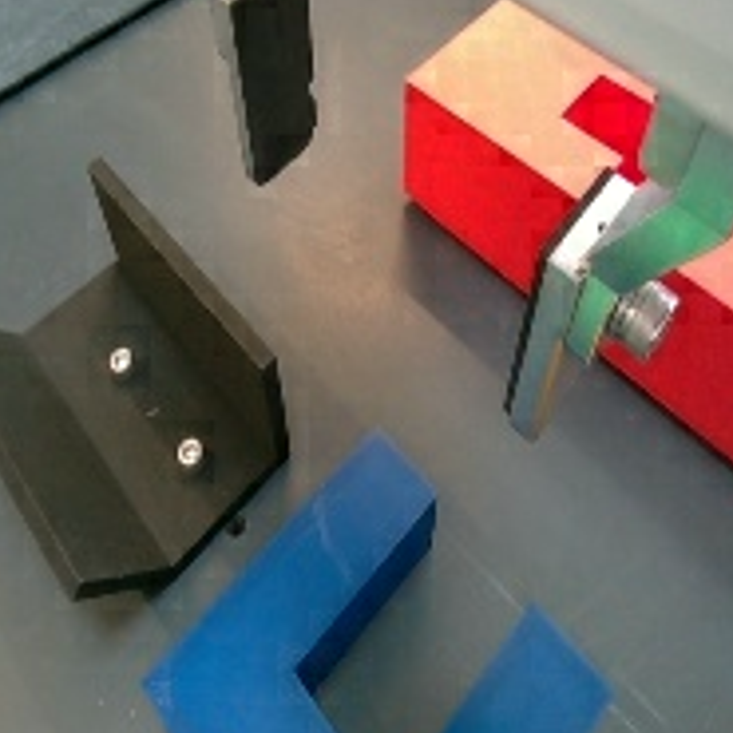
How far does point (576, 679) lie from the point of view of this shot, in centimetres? 18.1 centimetres
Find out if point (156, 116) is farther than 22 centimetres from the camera yes
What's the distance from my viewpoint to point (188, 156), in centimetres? 34.4 centimetres
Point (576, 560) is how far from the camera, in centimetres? 23.1 centimetres
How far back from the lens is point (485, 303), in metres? 0.291 metres
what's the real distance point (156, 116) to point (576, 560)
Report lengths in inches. 11.5 inches
